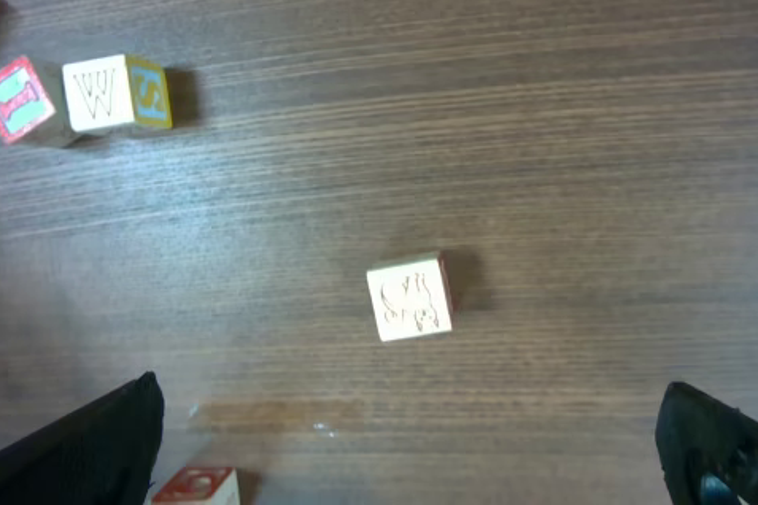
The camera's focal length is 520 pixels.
Along the approach direction, how far must the gripper still advance to reach the red cube at column 16, row 100 (centimeters)? Reply in plain English.
15.4 centimeters along the approach axis.

lateral delta fingertips to the red cube at column 16, row 100
(in centimeters) Reply in plain English.
17.5 centimeters left to line up with the red cube at column 16, row 100.

